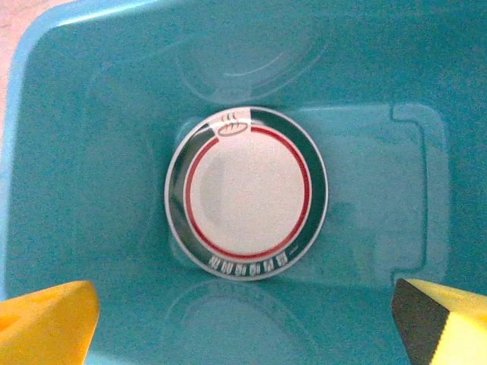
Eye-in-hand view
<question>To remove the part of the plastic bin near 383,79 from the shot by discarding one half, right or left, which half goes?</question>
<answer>right</answer>
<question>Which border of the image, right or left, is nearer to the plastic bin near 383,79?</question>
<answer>right</answer>
